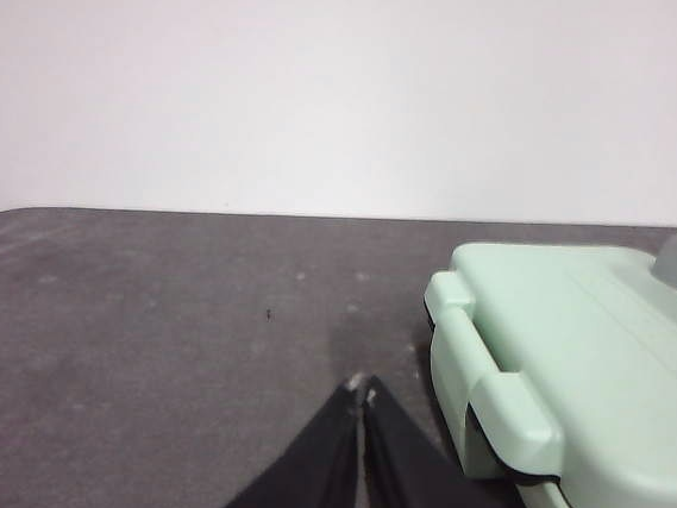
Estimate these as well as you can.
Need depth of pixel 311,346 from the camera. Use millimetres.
429 millimetres.
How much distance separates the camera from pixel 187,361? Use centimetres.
40.2 centimetres.
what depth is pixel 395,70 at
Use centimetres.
67.7 centimetres.
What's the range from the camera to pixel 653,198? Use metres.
0.769 metres.
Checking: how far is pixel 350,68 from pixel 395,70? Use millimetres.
57 millimetres.
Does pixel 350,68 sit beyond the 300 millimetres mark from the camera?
Yes.
